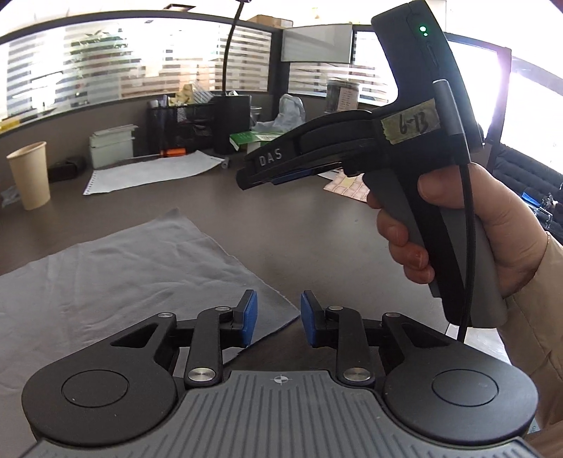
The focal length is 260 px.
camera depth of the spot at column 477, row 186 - 10.1 cm.
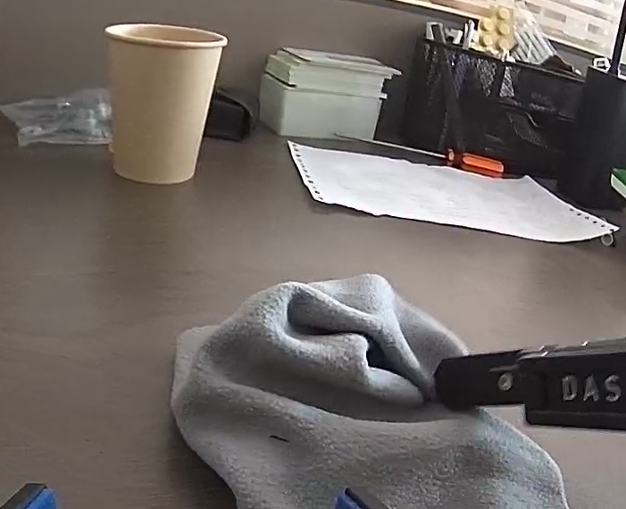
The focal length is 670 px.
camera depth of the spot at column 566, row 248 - 45.9 cm.
